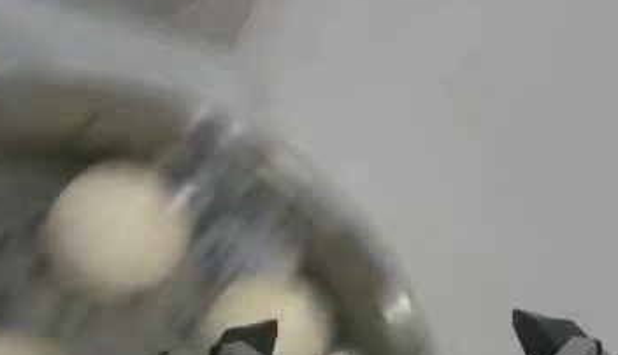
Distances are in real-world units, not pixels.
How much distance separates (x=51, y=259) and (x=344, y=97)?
1.570 feet

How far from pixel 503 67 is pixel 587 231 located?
19.0 centimetres

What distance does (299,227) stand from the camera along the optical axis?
40.3 centimetres

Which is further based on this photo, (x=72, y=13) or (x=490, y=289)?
(x=72, y=13)

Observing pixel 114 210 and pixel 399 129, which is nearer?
pixel 114 210

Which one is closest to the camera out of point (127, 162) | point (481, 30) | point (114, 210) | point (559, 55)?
point (114, 210)

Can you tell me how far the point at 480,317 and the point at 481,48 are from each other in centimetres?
28.2

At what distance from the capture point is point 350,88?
742 mm

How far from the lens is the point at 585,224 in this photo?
500 mm

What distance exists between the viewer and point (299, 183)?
1.301 feet

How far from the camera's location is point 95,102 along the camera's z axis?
337 millimetres

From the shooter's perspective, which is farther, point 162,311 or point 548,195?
point 548,195

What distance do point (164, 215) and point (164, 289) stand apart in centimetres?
4.9

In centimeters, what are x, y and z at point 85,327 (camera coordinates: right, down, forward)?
(-11.5, 7.8, 31.1)

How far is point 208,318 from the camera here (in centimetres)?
35.3

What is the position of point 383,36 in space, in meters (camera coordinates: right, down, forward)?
(0.093, -0.173, 0.710)

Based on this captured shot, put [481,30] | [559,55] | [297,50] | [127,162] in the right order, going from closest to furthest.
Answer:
[127,162]
[559,55]
[481,30]
[297,50]

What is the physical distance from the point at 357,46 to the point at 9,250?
1.694 ft

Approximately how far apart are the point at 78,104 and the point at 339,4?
0.510 meters

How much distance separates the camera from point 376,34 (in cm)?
72.0

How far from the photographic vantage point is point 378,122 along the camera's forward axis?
27.53 inches

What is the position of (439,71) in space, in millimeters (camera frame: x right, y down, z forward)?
(148, -119, 642)

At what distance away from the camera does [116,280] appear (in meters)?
0.327
